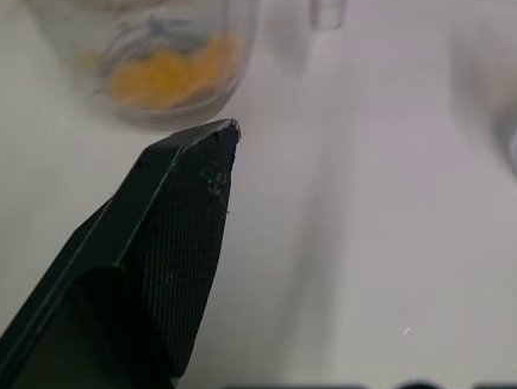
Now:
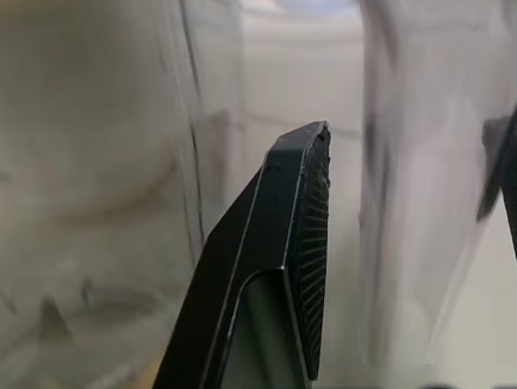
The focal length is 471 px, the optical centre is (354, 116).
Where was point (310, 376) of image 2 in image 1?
on the gripper
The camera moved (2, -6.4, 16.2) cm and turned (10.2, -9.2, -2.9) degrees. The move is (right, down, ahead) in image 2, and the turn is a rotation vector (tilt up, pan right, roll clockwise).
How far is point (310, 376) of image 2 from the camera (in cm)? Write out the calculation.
Match in image 1: it moves with the camera, so can't triangulate
Depth by eye: about 7.1 cm
